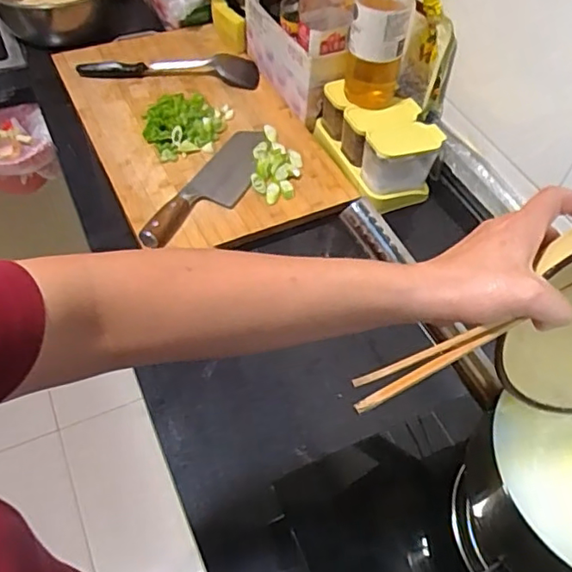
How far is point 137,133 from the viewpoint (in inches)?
36.02

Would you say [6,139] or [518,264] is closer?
[518,264]

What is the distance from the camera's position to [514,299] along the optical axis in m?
0.35

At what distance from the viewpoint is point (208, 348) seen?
1.216ft

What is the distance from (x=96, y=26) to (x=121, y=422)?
869mm

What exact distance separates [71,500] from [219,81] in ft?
3.23

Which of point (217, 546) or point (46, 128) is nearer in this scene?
point (217, 546)

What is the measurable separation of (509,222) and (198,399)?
1.451 ft

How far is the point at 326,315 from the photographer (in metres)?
0.36

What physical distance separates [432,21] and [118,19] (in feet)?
1.97

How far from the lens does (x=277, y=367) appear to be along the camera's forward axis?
715mm

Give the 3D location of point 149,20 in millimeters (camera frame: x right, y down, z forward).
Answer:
(-257, -501, 1089)

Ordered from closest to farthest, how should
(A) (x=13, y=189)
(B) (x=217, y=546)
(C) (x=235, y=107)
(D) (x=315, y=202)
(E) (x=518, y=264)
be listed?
(E) (x=518, y=264), (B) (x=217, y=546), (D) (x=315, y=202), (C) (x=235, y=107), (A) (x=13, y=189)

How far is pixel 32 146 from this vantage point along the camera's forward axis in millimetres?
1013

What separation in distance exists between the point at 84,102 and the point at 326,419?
0.68 m

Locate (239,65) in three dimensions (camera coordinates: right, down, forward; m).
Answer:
(-0.082, -0.392, 1.027)

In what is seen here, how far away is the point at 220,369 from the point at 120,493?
784 millimetres

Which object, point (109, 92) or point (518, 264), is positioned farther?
point (109, 92)

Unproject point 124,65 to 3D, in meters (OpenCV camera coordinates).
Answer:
(-0.279, -0.380, 0.998)

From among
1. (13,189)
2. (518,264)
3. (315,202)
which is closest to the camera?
(518,264)

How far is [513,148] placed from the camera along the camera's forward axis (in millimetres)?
956

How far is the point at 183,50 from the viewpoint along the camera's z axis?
105.0 cm

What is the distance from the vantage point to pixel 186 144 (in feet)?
2.93
